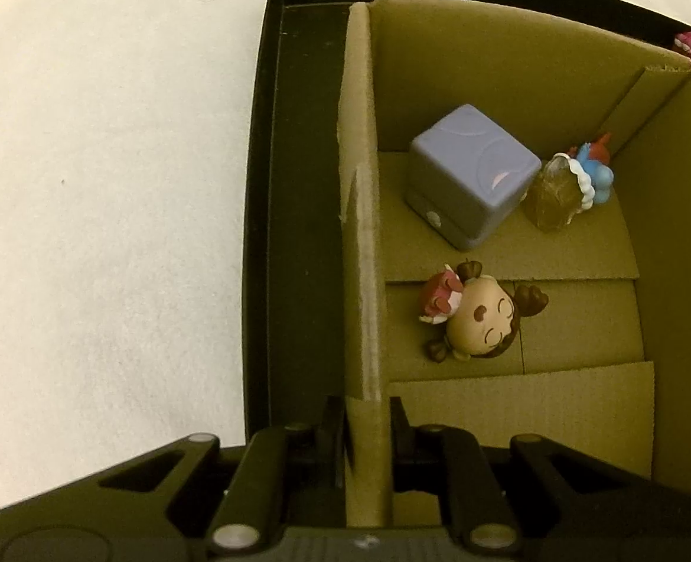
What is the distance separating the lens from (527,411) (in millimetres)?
162

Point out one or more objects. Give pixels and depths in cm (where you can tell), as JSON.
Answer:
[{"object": "cardboard box", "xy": [363, 240]}, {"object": "purple cube", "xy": [469, 184], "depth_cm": 14.1}, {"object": "black tray", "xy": [266, 205], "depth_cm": 18.7}]

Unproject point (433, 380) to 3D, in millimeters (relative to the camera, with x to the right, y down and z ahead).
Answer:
(35, 39, 167)

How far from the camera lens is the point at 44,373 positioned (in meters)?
0.172

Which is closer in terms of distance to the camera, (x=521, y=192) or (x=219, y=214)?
(x=521, y=192)

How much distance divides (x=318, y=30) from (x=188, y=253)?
0.459 feet

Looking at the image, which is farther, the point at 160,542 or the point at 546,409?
the point at 546,409

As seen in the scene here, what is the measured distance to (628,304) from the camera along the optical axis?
7.09 inches

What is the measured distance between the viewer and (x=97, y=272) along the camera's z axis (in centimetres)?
18.5

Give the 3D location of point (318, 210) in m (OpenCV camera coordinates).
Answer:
(-0.012, -0.031, 0.189)

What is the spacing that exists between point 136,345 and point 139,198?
70 mm

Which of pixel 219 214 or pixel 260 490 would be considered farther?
pixel 219 214

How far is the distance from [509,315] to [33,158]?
261 millimetres

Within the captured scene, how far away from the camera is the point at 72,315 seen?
180mm

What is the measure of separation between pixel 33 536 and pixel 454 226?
0.162 m

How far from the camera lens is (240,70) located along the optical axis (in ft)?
0.688

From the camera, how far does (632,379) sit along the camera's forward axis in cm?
16.7

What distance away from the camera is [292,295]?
181 mm
